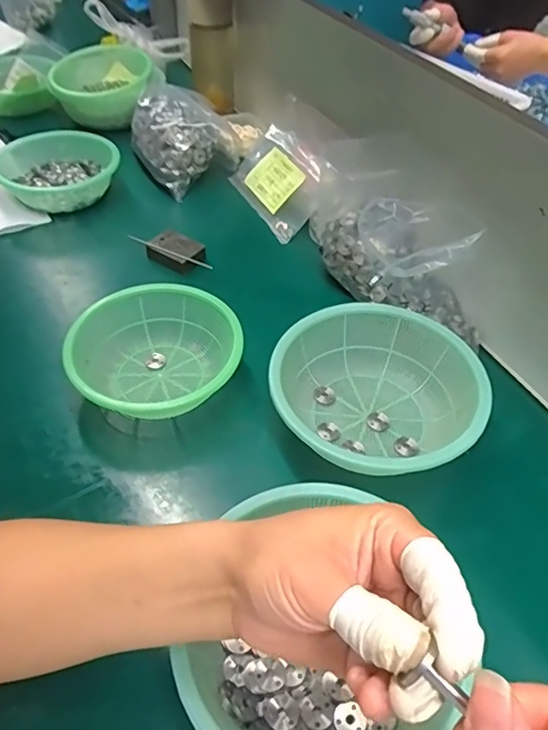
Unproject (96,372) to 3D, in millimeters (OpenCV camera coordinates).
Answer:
(-179, 7, 554)

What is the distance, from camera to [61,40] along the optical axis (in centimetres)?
140.3

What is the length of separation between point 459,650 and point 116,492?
34.1cm

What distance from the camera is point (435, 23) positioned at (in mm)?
968

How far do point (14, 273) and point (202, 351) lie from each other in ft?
0.884

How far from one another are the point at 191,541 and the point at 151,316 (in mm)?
344

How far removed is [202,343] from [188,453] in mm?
129

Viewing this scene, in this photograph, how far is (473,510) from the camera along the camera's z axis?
47.3cm

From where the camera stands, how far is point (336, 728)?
35.1cm

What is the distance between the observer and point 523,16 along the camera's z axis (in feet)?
3.735

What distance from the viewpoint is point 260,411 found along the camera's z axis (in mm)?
540

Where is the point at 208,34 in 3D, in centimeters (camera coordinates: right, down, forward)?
(-10.2, -51.9, 87.6)

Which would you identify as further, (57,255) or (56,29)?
(56,29)

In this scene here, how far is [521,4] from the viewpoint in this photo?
112.4 centimetres

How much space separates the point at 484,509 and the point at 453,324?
0.217m

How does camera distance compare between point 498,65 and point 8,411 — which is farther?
point 498,65

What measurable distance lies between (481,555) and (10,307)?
547 mm

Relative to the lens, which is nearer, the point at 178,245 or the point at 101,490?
the point at 101,490

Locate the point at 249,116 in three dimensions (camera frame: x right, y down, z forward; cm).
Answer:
(-4.2, -43.1, 96.6)

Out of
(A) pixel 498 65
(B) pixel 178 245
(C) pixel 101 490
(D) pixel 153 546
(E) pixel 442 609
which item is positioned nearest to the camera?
(E) pixel 442 609

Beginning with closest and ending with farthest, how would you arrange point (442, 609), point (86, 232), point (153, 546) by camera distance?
point (442, 609)
point (153, 546)
point (86, 232)

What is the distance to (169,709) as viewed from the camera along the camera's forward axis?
1.186 feet

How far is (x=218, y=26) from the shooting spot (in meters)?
0.871
